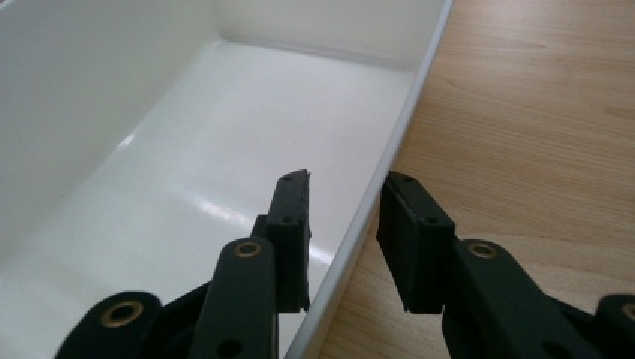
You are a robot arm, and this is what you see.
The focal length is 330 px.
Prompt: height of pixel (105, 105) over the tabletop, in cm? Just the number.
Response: 2.9

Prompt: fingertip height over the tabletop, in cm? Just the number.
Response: 6.0

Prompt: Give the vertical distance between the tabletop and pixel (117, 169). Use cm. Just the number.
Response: 0.0

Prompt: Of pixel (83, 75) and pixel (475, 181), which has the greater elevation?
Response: pixel (83, 75)

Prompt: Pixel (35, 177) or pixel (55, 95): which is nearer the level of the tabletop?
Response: pixel (35, 177)

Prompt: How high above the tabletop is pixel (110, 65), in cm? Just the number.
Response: 4.4

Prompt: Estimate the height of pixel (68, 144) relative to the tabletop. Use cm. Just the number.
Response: 2.8

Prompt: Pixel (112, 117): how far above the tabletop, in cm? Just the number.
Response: 2.0

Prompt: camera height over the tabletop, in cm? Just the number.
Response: 15.9

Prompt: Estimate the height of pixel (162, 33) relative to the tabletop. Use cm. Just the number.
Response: 3.7

